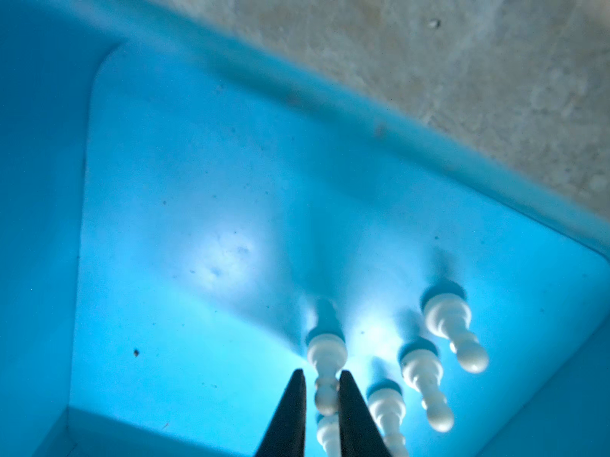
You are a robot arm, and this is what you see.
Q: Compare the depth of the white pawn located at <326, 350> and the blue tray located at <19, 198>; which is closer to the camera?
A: The blue tray
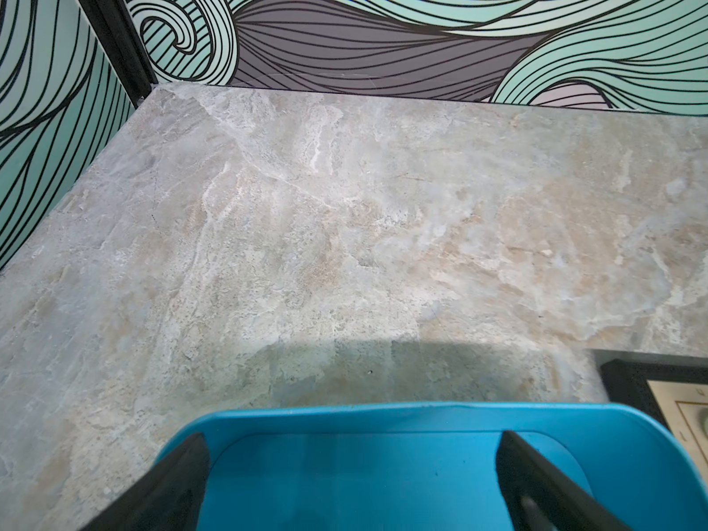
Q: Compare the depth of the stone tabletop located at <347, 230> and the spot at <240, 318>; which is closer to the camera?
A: The spot at <240, 318>
